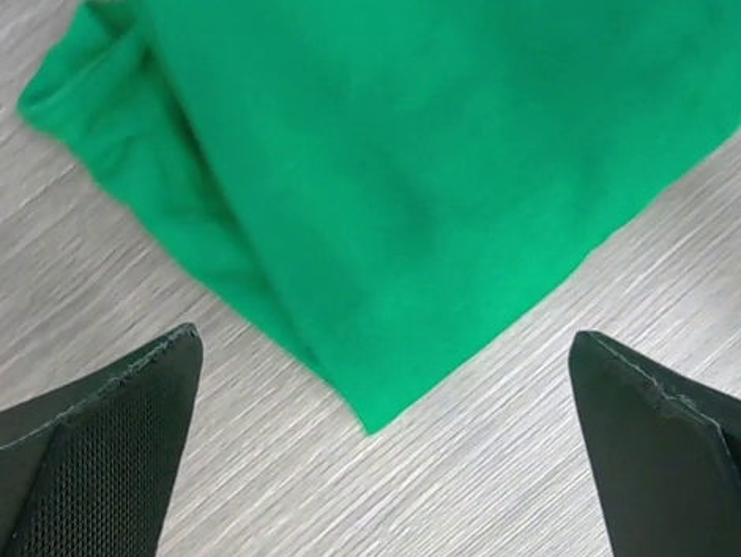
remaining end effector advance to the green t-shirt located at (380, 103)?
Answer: 10.5 cm
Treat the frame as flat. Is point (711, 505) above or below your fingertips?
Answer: below
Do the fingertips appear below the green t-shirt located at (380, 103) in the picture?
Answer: yes
